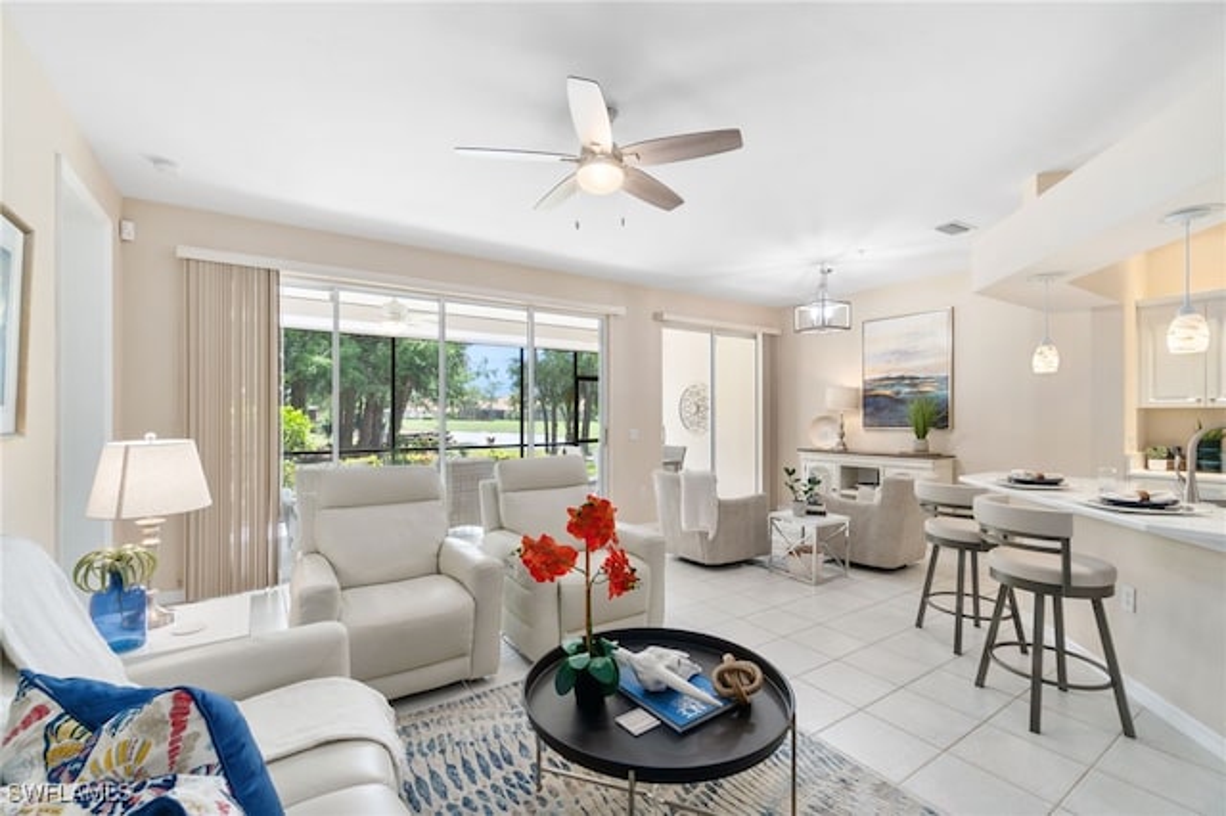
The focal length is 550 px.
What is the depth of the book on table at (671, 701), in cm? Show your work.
Edge pixels: (620, 693), (728, 702)
Physical size: about 32.9 cm
Size in the image = sqrt((728 - 620)^2 + (702 - 693)^2) = 108 px
Depth = focal length * physical size / size in the image = 550 * 32.9 / 108 = 167.5 cm
